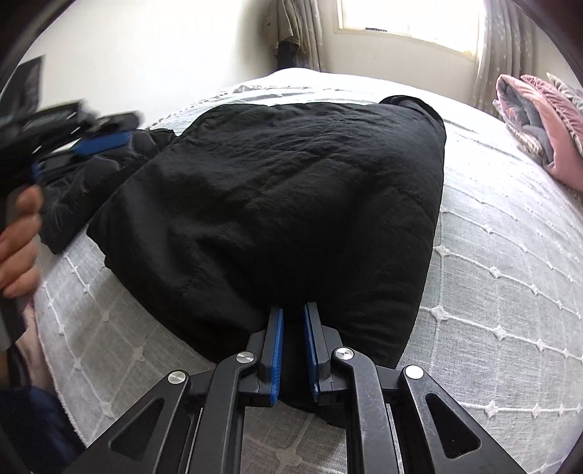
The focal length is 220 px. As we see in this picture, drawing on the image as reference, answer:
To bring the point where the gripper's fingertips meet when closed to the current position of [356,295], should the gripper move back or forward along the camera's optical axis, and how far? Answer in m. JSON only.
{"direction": "back", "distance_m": 0.023}

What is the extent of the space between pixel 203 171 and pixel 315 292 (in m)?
0.118

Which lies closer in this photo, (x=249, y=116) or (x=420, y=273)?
(x=420, y=273)

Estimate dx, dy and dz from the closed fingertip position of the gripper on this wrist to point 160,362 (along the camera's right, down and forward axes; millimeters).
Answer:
(-102, 45, 6)

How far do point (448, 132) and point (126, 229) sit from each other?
0.625 metres

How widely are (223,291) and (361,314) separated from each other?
0.071 meters

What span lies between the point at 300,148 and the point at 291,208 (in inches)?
2.09

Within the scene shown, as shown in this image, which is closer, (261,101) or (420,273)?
(420,273)

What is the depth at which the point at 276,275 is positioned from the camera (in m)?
0.112

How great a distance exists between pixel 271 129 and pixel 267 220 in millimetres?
108

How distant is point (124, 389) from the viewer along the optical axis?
119 mm

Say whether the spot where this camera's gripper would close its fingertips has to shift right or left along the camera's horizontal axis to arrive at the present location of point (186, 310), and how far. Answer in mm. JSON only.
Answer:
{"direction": "left", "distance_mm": 60}

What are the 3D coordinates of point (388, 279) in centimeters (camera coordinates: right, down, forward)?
(4.9, 1.2, 10.7)

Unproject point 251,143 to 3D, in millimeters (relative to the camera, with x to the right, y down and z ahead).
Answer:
(-32, -88, 159)

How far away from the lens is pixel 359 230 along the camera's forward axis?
0.114m

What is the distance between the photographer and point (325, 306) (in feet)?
0.357

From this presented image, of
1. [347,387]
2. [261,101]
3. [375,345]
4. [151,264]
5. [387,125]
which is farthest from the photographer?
[261,101]

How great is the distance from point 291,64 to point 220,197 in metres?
2.338

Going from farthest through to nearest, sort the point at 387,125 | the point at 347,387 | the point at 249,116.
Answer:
1. the point at 249,116
2. the point at 387,125
3. the point at 347,387

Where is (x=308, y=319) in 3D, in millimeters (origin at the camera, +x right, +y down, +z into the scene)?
(7, 29, 100)

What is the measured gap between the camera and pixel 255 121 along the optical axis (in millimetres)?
187

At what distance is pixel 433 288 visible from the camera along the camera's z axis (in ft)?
0.497

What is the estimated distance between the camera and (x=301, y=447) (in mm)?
98

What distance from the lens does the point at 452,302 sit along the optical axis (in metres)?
0.142

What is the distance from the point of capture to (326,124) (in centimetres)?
15.4

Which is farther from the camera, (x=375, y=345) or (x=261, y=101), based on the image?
(x=261, y=101)

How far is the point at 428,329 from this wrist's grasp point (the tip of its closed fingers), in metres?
0.096
